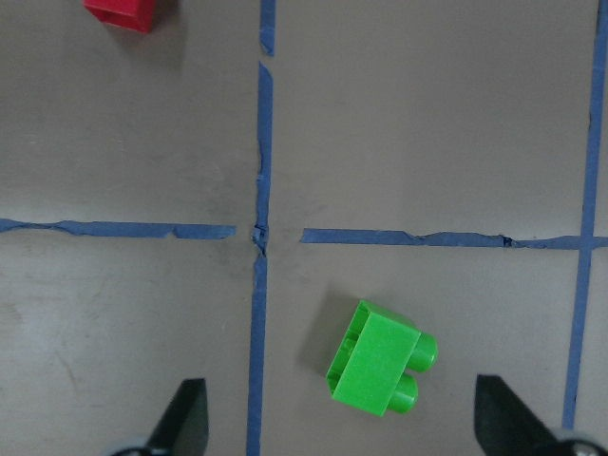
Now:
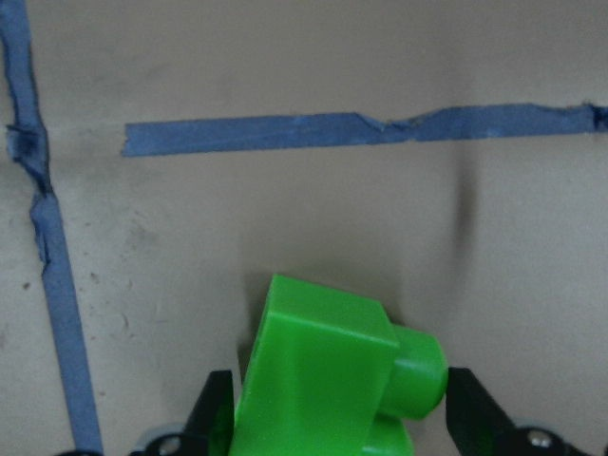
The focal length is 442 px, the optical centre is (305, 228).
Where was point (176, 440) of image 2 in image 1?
on the gripper
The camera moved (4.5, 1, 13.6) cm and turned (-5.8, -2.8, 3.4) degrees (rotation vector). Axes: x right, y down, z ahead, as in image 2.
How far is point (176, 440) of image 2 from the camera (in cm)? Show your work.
In image 1: it moves with the camera, so can't triangulate
Depth ≈ 10.6 cm
